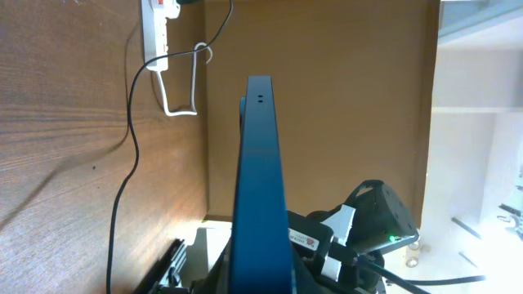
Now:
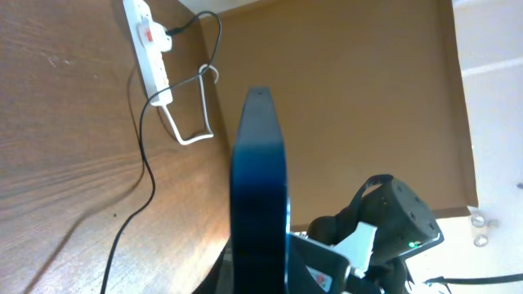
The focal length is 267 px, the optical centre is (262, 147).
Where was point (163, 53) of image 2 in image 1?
[168, 19]
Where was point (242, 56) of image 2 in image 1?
[239, 44]
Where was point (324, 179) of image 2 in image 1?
[293, 178]
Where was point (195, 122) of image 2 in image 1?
[182, 96]
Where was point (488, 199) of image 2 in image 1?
[426, 227]
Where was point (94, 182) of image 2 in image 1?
[80, 129]
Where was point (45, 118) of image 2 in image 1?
[46, 52]
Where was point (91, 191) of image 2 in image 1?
[76, 138]
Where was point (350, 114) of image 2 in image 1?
[329, 123]
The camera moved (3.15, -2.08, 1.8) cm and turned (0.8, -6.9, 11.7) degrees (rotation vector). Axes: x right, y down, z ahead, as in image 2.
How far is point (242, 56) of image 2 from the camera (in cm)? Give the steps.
In image 1: (239, 44)
Lens distortion: small
Corrected for the turn = (239, 44) rotated by (-0.8, 6.9, -11.7) degrees = (251, 52)
Parallax in x = 251 - 242 = 9 px, too small to triangulate
Depth by eye ≈ 90.9 cm
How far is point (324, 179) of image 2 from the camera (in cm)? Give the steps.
In image 1: (293, 178)
Lens distortion: small
Corrected for the turn = (293, 178) rotated by (-0.8, 6.9, -11.7) degrees = (332, 172)
Parallax in x = 332 - 324 = 8 px, too small to triangulate
Depth by eye ≈ 92.0 cm
